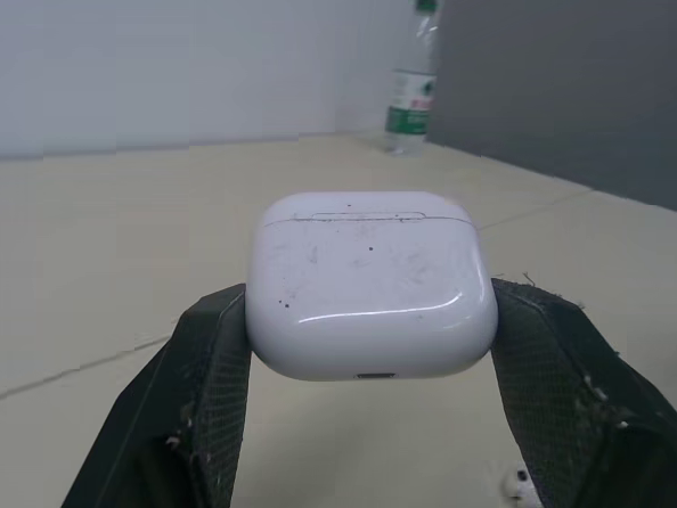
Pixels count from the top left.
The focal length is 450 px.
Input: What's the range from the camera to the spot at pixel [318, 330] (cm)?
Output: Roughly 8.2 cm from the viewpoint.
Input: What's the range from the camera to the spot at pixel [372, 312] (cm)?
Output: Roughly 8.4 cm from the viewpoint.
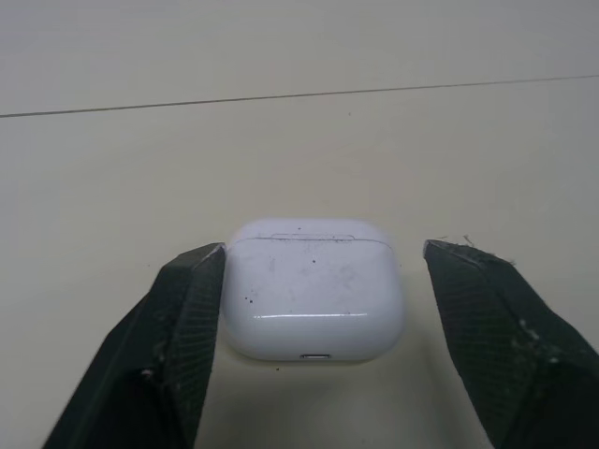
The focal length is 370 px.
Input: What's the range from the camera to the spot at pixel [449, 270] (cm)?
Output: Roughly 8.6 cm from the viewpoint.
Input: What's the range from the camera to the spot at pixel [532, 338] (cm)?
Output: Roughly 5.9 cm from the viewpoint.
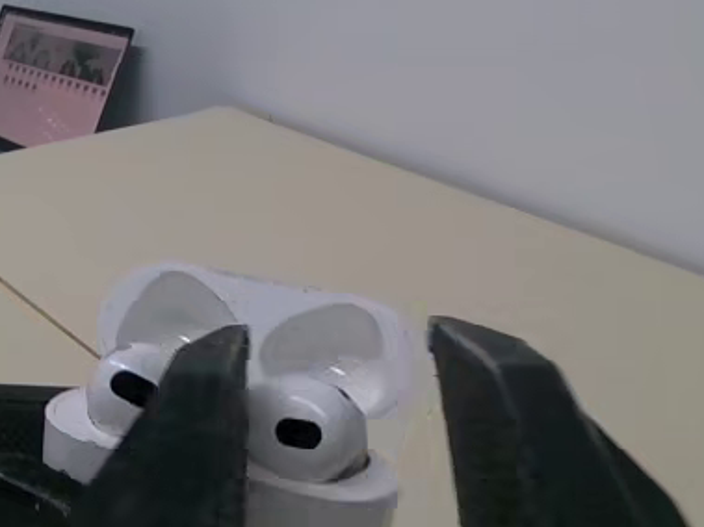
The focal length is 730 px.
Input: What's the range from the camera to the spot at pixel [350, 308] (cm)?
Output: Roughly 10.7 cm from the viewpoint.
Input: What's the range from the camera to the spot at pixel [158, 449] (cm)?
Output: Roughly 6.6 cm from the viewpoint.
